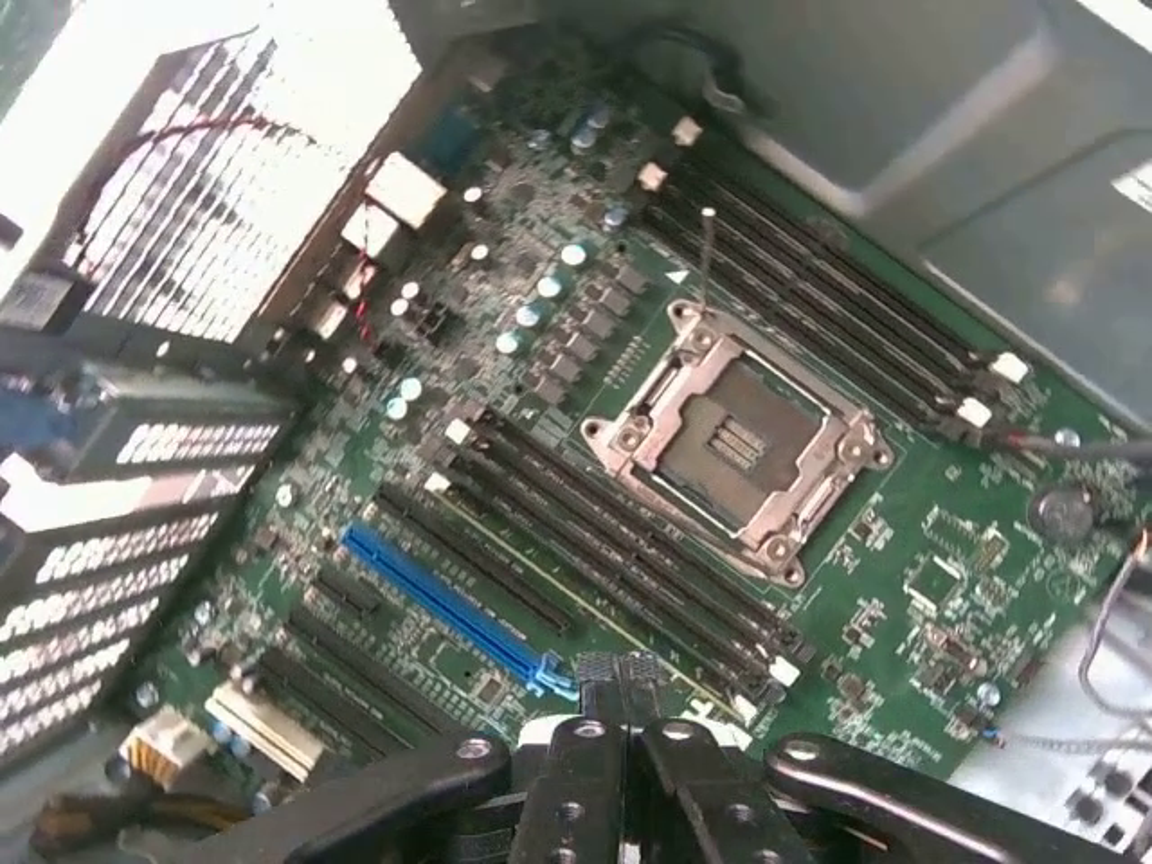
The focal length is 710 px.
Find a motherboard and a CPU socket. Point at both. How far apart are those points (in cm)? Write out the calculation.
Motherboard: at (645, 418), depth ~ 27.1 cm
CPU socket: at (733, 441), depth ~ 27.1 cm
Offset in the image plane ~ 3.5 cm
Depth offset = 27.1 - 27.1 = 0.0 cm
Distance = sqrt(offset in the image plane**2 + depth offset**2) = sqrt(3.5**2 + 0.0**2) = 3.5 cm
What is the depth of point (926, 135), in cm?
20.2
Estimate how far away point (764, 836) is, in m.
0.074
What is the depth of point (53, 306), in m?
0.147
